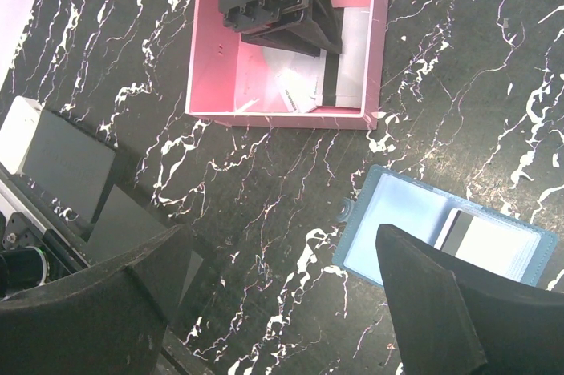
From the fingertips, how far forward (along the gripper axis) is the pink holder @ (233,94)? About 24.3 centimeters.
Forward distance along the gripper's axis, fingertips to the blue case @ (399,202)? About 10.5 centimeters.
The blue case on the left side of the tool? True or false? False.
how far is the pink holder off the gripper centerline, left or right? 5.5 centimeters to the left.
